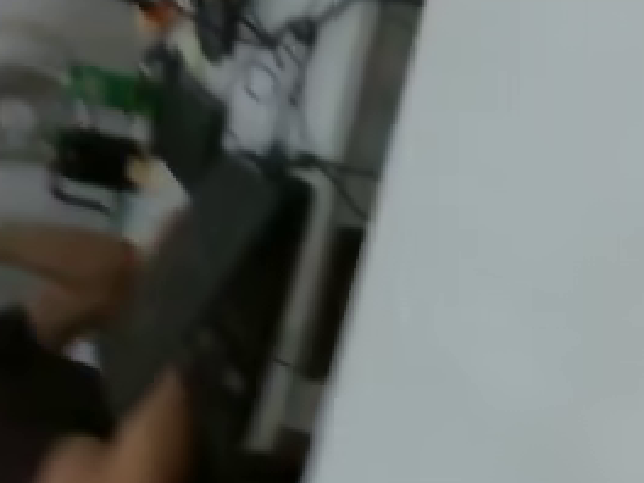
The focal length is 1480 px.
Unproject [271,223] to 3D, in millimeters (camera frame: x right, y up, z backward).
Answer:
(-45, 16, -1350)

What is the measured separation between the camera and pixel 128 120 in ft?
8.434

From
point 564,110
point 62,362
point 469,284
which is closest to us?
point 564,110

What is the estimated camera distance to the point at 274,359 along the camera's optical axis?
1366mm

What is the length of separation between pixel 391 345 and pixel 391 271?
4.6cm

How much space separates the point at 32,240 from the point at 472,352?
69.62 inches

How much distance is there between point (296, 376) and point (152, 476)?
0.568m

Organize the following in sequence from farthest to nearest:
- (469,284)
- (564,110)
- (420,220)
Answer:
(420,220)
(469,284)
(564,110)

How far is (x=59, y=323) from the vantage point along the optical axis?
2.344 meters

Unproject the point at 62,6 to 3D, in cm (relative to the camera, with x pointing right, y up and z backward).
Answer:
(-50.5, 45.9, -306.4)

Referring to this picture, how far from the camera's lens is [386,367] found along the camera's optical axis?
77.8 cm

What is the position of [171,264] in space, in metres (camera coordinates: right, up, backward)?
(-0.150, -0.024, -1.527)

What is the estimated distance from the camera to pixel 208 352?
1526 millimetres

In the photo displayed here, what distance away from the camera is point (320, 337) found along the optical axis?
4.404 ft

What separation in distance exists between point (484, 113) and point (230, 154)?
2.979 ft

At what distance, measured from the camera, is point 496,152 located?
0.687 metres

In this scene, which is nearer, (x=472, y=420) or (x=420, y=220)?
(x=472, y=420)

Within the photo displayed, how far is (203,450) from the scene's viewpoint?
1844mm

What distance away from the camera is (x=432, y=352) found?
713 mm

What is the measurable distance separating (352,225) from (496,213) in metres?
0.668

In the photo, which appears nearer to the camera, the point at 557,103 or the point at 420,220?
the point at 557,103

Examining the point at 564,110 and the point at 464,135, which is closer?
the point at 564,110

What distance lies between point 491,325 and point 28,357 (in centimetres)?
169.7
